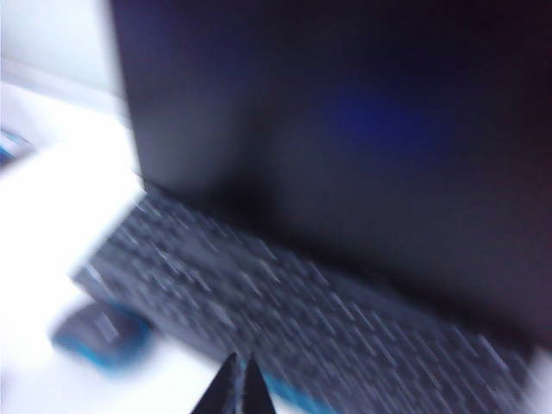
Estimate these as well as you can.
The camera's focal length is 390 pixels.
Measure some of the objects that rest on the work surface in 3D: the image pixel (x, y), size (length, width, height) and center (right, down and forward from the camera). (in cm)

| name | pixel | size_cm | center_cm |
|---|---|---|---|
| black computer mouse | [109, 336] | [7.3, 4.8, 3.6] | [-15.4, 11.8, 35.8] |

